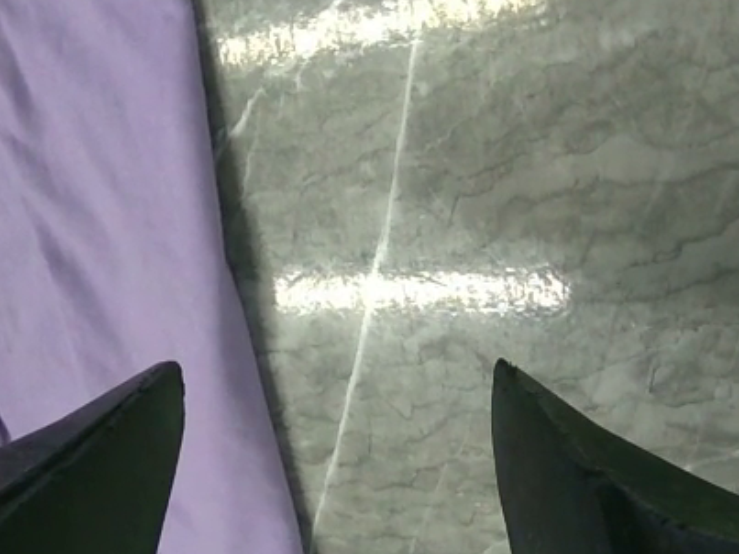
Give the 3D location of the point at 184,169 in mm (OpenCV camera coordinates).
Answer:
(-53, -31, 206)

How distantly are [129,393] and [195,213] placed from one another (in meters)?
0.094

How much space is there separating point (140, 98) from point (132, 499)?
0.432ft

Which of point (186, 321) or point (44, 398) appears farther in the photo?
point (44, 398)

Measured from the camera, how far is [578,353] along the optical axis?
7.27 inches

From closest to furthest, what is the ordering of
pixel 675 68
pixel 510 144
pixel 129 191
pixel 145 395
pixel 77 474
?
pixel 77 474, pixel 145 395, pixel 675 68, pixel 510 144, pixel 129 191

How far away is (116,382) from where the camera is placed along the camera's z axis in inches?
10.17

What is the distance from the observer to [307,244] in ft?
0.690

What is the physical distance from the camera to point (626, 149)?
16.4cm

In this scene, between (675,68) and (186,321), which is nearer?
(675,68)

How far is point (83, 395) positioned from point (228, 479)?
7.2cm

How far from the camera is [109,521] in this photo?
105mm

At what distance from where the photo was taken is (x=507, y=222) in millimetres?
182

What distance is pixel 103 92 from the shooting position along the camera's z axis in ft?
0.704

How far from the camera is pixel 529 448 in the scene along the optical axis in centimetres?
11.3

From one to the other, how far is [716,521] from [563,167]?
0.112 meters

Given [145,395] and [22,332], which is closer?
[145,395]

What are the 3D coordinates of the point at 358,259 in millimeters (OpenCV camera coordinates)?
(-3, -5, 204)

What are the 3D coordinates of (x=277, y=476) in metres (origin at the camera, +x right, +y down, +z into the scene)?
(-0.031, 0.066, 0.238)

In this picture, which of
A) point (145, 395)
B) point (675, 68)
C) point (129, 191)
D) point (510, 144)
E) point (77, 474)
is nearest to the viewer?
point (77, 474)

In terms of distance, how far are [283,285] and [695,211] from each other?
116mm

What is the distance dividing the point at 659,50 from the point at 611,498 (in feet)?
0.360

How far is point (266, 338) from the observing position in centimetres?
22.8
